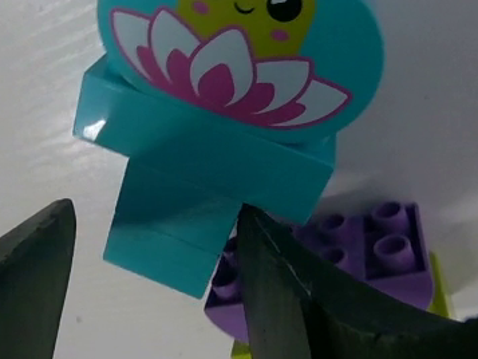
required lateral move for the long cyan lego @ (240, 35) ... right
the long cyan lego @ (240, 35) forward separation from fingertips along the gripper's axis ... 0.7 centimetres
